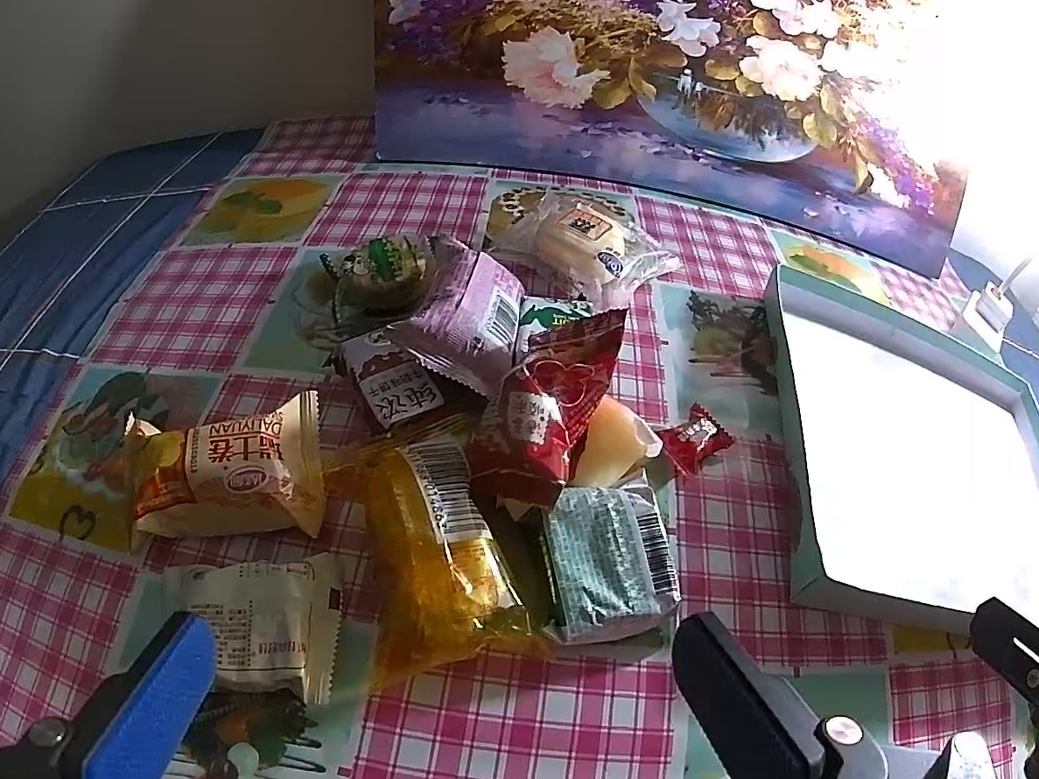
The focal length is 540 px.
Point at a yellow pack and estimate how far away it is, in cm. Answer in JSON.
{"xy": [445, 553], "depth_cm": 18.3}
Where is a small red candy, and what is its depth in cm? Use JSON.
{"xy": [697, 435], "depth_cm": 24.1}
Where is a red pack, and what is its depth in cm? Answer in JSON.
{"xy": [551, 404], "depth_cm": 19.5}
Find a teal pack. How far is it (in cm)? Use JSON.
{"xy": [607, 562], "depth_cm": 19.8}
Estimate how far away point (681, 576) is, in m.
0.22
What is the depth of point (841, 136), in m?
0.31
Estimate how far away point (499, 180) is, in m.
0.41
